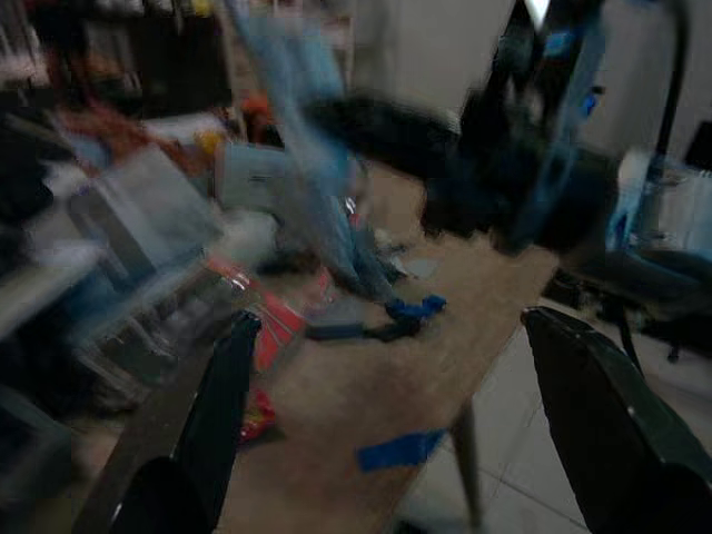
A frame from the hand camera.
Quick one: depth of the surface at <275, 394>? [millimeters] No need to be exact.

Approximately 324 millimeters

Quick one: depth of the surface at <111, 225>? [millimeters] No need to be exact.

Approximately 421 millimeters

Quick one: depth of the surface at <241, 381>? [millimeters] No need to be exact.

Approximately 92 millimeters

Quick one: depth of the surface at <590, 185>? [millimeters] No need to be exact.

Approximately 197 millimeters

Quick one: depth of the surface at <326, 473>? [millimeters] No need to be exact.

Approximately 277 millimeters

